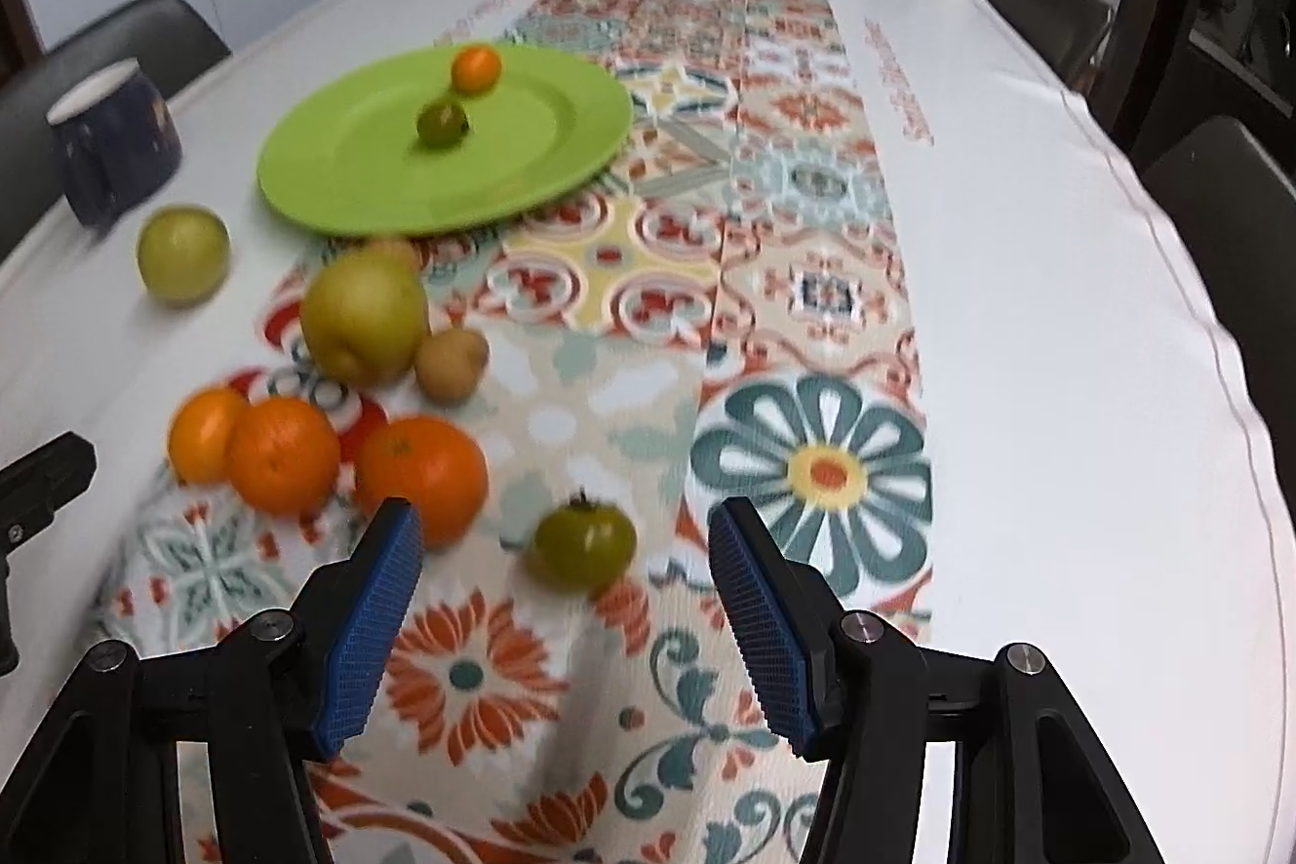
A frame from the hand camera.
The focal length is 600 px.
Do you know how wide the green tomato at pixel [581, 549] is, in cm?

2.7 centimeters

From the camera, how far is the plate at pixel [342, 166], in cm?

32.0 centimeters

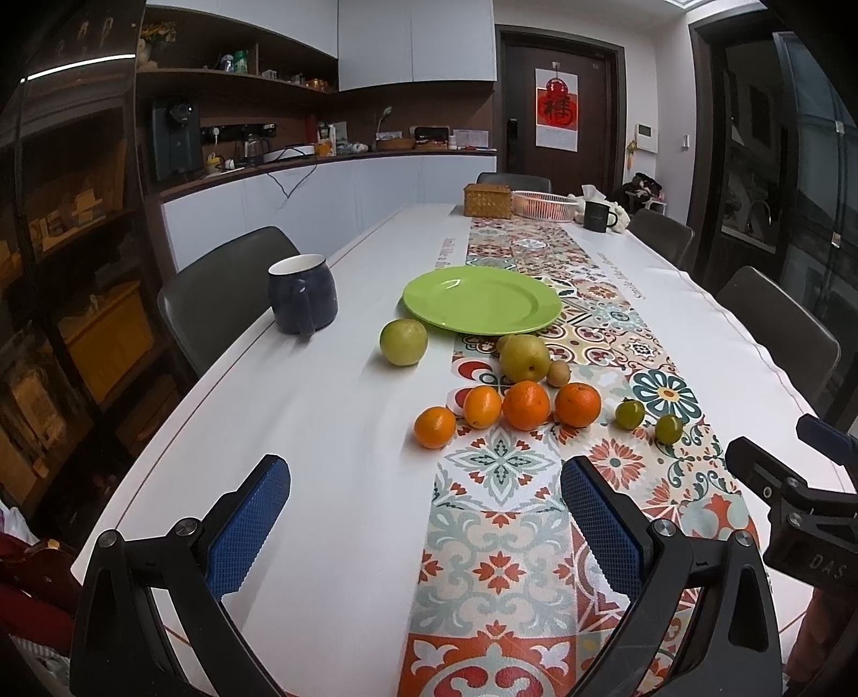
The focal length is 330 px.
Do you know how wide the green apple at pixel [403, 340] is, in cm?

4.8 centimeters

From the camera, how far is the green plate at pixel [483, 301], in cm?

46.0 centimeters

